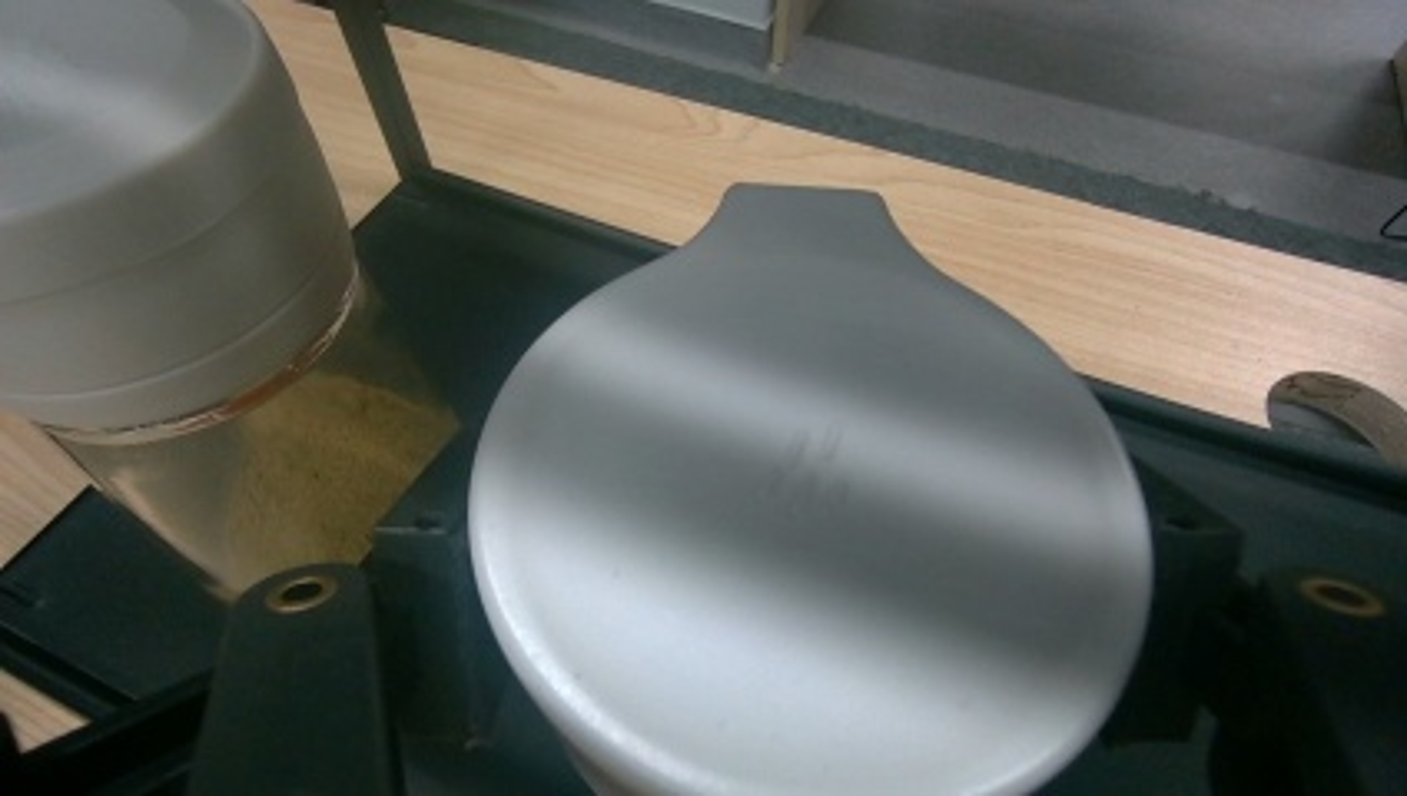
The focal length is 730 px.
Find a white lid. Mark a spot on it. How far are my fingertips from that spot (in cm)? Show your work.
Where the fingertips would meet: at (760, 441), depth ≈ 11.2 cm
White lid: at (808, 522), depth ≈ 7.4 cm
Ahead = object depth - fingertip depth = 7.4 - 11.2 = -3.8 cm
Right of the fingertips ≈ 0.2 cm
Down from the fingertips ≈ 0.6 cm
Distance = √(ahead² + right² + down²) = √((-3.8)² + 0.2² + 0.6²) = 3.9 cm
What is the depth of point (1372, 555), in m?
0.23
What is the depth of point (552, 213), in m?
0.33
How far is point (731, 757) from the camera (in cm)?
6.2
